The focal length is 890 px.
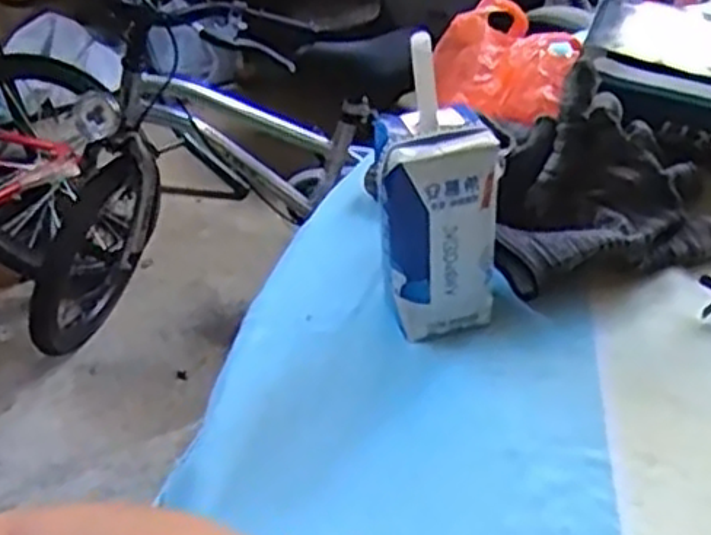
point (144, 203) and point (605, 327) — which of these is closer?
point (605, 327)

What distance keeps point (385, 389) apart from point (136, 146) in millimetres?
1168

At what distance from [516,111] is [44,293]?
1216 millimetres

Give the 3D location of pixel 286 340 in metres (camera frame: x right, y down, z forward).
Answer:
(-0.034, 0.035, 0.434)

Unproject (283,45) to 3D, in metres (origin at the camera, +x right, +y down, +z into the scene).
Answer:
(-0.107, -0.329, 1.319)

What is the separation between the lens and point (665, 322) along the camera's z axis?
17.27 inches

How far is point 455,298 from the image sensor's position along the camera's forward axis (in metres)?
0.421

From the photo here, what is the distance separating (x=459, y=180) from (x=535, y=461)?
0.122 metres

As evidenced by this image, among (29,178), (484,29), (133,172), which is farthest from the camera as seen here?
(29,178)

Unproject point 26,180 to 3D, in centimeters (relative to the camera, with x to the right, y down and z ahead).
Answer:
(-66.1, -17.6, 178.5)

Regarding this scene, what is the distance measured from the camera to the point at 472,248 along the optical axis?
407 millimetres

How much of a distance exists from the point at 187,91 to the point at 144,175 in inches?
6.92

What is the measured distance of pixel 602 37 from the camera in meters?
0.571

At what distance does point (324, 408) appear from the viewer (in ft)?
1.292

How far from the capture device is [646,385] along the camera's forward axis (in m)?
0.402

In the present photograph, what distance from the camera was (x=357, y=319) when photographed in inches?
17.65

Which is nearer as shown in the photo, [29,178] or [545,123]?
[545,123]

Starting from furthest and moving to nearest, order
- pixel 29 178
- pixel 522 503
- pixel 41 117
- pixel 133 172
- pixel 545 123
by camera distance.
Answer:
pixel 41 117, pixel 29 178, pixel 133 172, pixel 545 123, pixel 522 503

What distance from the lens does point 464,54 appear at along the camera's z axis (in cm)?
63.0

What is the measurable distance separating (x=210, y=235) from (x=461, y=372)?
5.471 ft

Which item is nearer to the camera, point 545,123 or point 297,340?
point 297,340

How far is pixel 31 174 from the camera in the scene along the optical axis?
1.801 meters

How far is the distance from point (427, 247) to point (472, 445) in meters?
0.088
